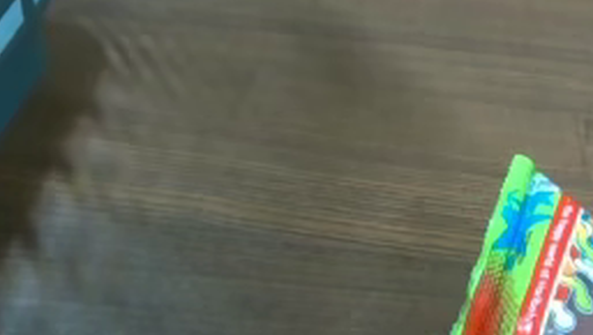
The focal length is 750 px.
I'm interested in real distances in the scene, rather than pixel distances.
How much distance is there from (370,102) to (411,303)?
0.119 m

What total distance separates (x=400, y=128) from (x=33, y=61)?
16.9cm

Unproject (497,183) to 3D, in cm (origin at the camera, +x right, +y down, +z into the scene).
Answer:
(9.0, 0.7, 32.6)

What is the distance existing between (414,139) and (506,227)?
92mm

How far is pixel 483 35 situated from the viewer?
0.411 metres

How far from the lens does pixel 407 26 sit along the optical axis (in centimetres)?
41.5

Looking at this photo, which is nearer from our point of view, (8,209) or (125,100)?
(8,209)

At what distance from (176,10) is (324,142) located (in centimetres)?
12.9

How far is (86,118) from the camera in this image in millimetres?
357

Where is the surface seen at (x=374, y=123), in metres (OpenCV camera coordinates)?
(0.038, -0.021, 0.356)

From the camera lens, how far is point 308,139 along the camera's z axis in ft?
1.140

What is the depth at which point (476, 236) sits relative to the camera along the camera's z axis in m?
0.305

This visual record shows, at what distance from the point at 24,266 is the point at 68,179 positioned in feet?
0.150

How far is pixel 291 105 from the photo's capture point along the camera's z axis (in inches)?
14.37

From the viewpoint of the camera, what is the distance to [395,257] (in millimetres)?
298

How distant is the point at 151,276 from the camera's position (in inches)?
11.55

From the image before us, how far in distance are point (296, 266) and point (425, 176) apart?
0.247 feet

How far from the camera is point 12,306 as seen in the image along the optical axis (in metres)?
0.284

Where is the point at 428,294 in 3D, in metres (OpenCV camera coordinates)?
(0.051, 0.049, 0.285)
